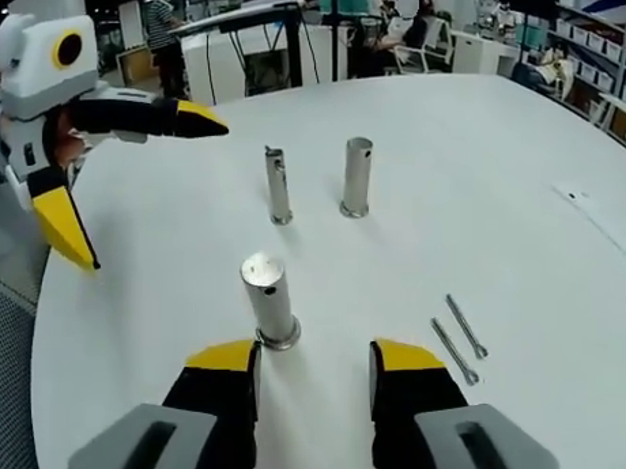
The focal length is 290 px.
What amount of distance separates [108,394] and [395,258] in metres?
0.22

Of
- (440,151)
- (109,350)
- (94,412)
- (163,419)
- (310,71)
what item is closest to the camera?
(163,419)

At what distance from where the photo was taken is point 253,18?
448mm

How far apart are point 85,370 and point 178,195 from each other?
194 millimetres

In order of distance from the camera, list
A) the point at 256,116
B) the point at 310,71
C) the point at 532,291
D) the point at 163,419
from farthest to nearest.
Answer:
1. the point at 310,71
2. the point at 256,116
3. the point at 532,291
4. the point at 163,419

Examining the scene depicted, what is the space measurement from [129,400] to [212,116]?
0.22m

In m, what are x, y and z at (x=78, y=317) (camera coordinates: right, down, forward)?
(-0.182, 0.069, 0.164)

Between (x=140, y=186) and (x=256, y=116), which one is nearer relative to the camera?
(x=140, y=186)

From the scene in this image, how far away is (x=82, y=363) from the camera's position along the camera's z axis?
0.14 m

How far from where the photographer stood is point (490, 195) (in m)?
0.26

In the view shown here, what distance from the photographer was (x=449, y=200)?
254 millimetres

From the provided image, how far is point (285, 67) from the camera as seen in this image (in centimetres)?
207.1

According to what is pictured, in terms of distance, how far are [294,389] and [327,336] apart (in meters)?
0.04

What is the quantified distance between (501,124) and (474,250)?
1.137ft

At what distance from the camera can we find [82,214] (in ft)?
0.84

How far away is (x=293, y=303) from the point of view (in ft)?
0.60

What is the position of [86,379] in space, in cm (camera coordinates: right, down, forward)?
(-14.9, 10.2, 13.0)

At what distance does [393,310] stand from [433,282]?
0.04 m

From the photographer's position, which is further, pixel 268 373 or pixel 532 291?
pixel 532 291

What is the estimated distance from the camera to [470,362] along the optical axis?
14.4cm

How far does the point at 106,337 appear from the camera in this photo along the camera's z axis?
15.6 centimetres

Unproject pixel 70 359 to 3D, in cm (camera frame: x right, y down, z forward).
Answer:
(-17.3, 9.5, 13.8)

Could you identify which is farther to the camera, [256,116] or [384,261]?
[256,116]
